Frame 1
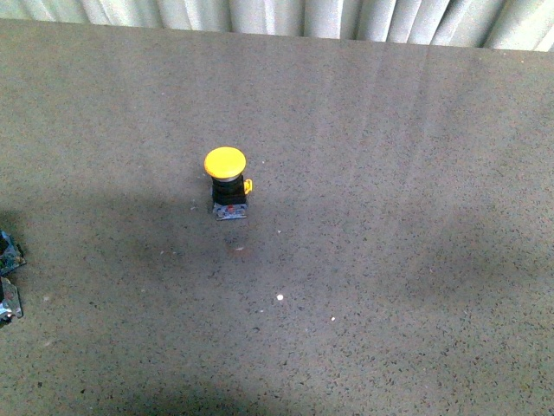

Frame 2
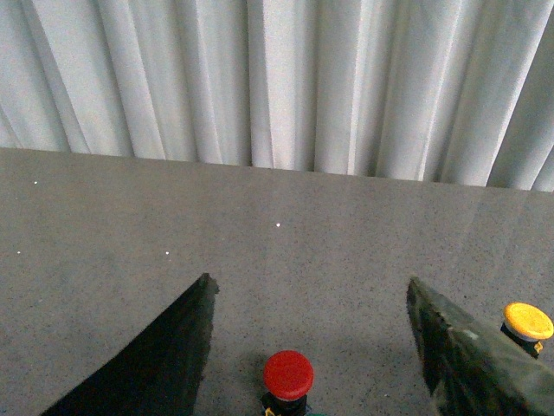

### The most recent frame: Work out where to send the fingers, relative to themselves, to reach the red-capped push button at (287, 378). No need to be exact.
0 cm to the left, 16 cm down and 8 cm forward

